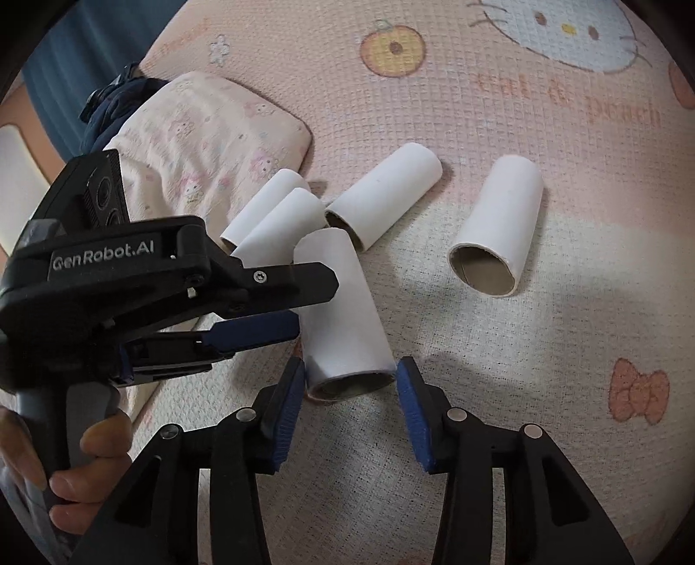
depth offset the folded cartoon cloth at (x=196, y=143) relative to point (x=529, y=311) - 98 millimeters
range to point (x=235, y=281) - 81 millimeters
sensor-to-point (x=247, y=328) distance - 131 millimeters
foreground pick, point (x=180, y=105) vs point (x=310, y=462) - Point (x=310, y=462)
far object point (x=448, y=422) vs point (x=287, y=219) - Point (x=287, y=219)
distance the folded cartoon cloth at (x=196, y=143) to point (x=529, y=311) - 355 millimeters
